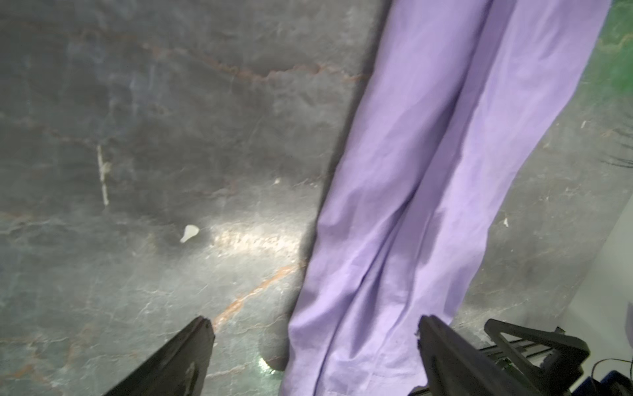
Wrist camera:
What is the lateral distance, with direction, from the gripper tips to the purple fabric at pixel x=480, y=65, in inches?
4.0 inches to the right

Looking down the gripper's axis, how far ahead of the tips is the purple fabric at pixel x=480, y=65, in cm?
about 9.4 centimeters

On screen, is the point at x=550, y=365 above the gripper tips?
no

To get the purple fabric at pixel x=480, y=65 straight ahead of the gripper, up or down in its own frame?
up

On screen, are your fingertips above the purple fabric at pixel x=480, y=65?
no

